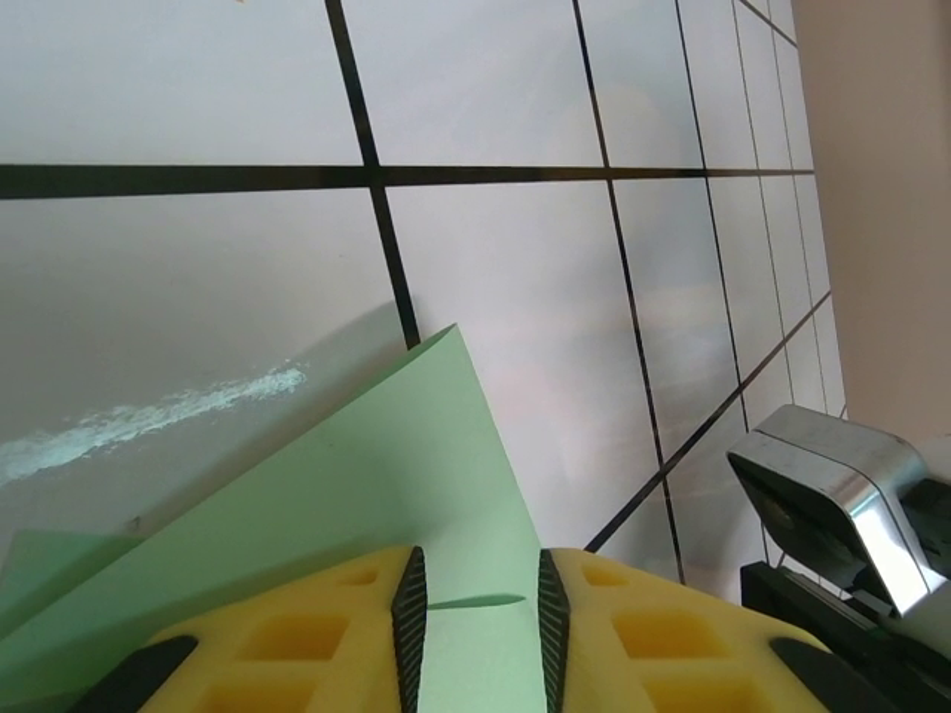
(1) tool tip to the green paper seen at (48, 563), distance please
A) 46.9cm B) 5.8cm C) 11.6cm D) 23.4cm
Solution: B
